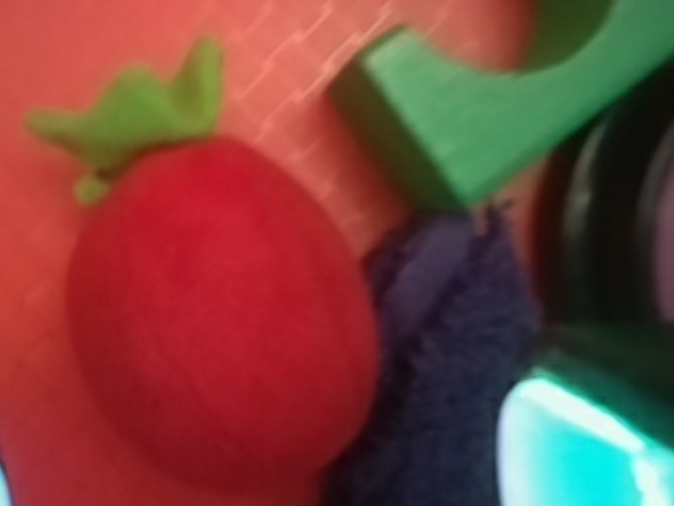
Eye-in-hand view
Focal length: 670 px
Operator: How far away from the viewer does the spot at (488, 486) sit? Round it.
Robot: ~12 cm
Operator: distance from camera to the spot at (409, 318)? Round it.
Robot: ~12 cm
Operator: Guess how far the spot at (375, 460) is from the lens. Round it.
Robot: ~12 cm
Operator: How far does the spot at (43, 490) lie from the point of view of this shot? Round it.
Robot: ~12 cm
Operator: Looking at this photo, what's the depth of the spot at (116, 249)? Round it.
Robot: ~9 cm
